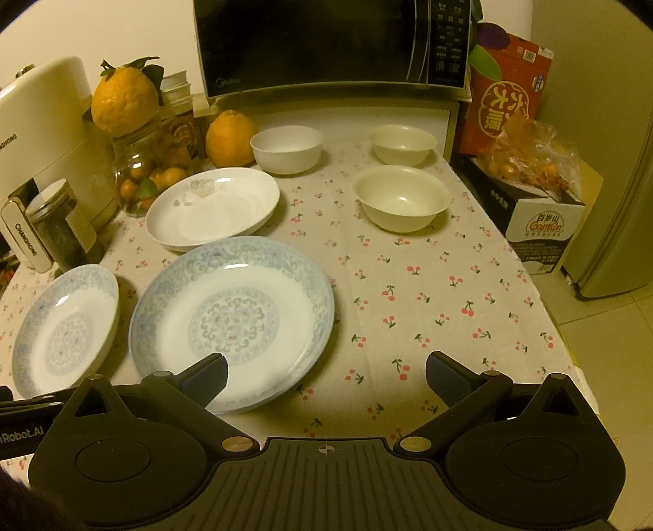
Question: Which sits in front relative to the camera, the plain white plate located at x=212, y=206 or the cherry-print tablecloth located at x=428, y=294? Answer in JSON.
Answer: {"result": "cherry-print tablecloth"}

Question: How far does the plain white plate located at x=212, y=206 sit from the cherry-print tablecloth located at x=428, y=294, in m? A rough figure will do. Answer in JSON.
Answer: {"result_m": 0.29}

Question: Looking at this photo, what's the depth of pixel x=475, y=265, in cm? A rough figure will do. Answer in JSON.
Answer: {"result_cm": 30}

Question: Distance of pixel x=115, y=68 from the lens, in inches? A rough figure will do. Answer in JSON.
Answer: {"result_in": 10}

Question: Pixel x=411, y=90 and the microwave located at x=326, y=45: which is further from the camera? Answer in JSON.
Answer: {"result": "pixel x=411, y=90"}

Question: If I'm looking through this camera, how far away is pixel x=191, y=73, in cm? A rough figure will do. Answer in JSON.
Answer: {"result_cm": 43}

